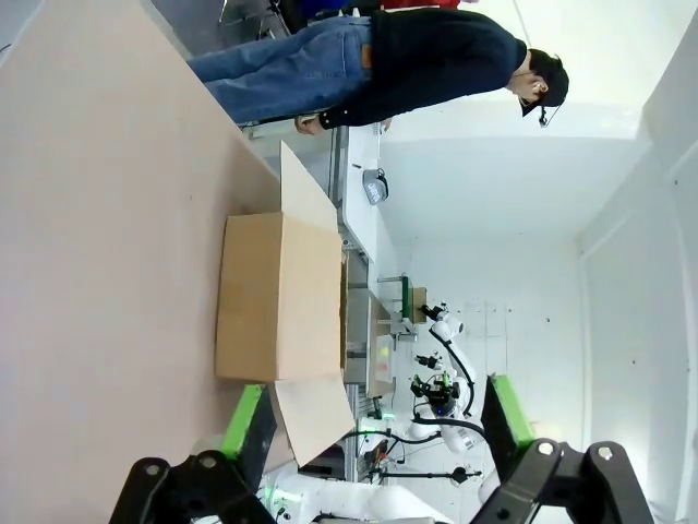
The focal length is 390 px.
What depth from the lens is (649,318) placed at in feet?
6.17

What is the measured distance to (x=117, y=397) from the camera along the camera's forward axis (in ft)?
1.17

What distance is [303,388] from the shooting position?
0.65m

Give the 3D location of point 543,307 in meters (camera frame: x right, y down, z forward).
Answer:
(1.490, 0.201, 2.912)

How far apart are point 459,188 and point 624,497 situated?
2.86m

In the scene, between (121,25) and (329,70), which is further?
(329,70)

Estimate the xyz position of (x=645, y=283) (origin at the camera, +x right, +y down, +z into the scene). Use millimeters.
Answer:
(1741, 7, 1949)

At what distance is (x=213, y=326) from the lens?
1.811 feet

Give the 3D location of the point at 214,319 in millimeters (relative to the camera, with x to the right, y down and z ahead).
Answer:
(-212, 55, 556)

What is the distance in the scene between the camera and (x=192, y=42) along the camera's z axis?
1.58 metres

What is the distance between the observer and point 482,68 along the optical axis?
102.2cm

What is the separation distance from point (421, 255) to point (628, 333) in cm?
194.4

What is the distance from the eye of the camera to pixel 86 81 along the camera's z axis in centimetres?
30.0

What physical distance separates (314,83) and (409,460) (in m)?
2.65

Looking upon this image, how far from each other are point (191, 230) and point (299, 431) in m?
0.33

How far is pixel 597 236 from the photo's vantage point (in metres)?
2.57

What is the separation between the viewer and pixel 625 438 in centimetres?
197.1

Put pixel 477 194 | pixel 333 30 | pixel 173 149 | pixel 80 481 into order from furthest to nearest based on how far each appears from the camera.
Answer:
1. pixel 477 194
2. pixel 333 30
3. pixel 173 149
4. pixel 80 481

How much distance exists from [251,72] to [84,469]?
1.30 m

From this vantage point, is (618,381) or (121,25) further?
(618,381)

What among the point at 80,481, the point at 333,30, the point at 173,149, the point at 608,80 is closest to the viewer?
the point at 80,481

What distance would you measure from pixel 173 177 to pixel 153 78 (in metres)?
0.14

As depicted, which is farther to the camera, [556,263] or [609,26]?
[556,263]
